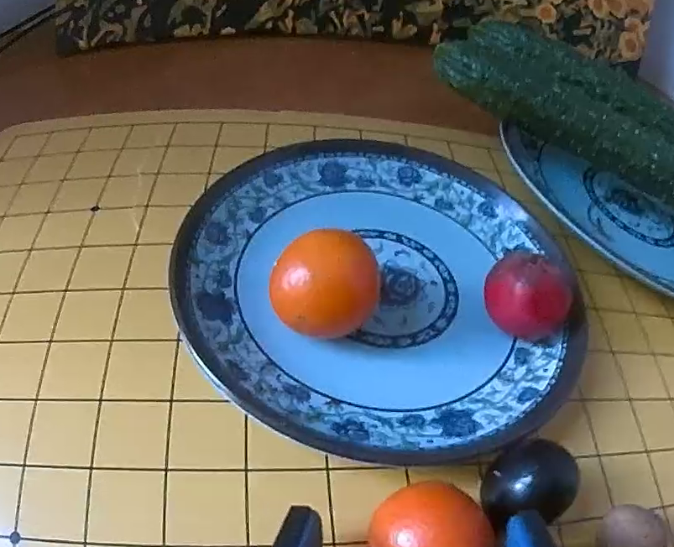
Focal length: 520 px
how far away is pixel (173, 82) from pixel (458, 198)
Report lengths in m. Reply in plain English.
The real-world distance between pixel (458, 198) and pixel (173, 82) is approximately 0.187 m.
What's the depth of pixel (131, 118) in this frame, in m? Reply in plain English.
From where the picture was taken, pixel (131, 118) is about 0.251 m away.
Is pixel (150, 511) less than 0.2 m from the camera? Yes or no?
Yes.
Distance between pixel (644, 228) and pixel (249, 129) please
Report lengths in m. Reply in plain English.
Straight-line distance, pixel (644, 228) to pixel (249, 129): 0.211 m.
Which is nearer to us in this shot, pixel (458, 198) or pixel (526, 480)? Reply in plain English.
Out of pixel (458, 198) and pixel (526, 480), closest to the camera is pixel (526, 480).
